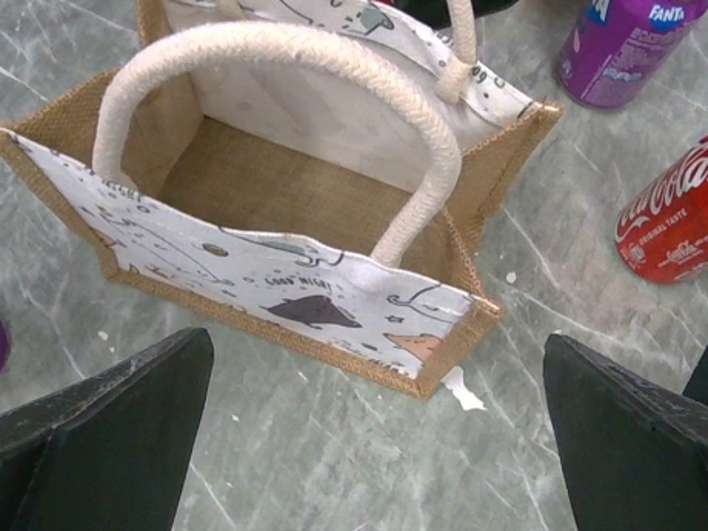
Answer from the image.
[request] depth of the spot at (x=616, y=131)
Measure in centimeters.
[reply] The distance between the lens and the spot at (x=616, y=131) is 43.7 centimeters.
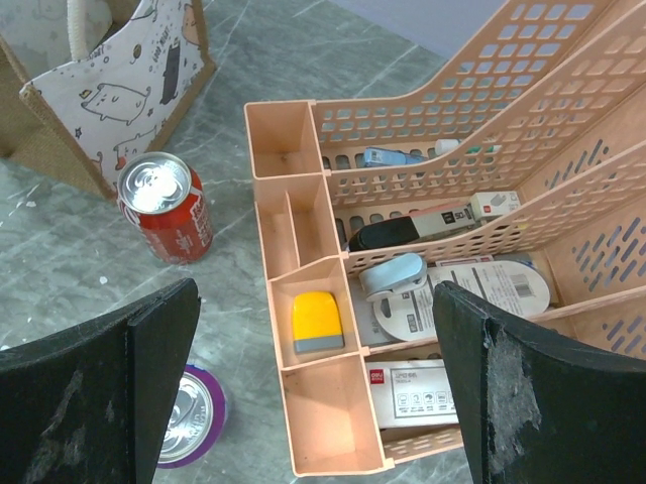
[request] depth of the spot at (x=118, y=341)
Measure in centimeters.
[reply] The distance between the lens and the spot at (x=118, y=341) is 8.8 centimeters.
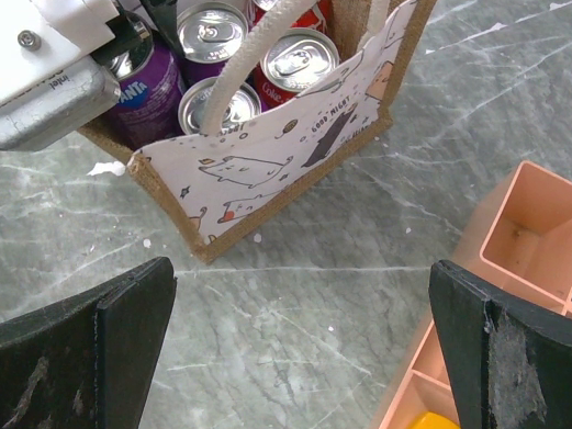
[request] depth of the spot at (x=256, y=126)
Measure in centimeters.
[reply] The distance between the lens and the spot at (x=256, y=126) is 24.0 centimeters.
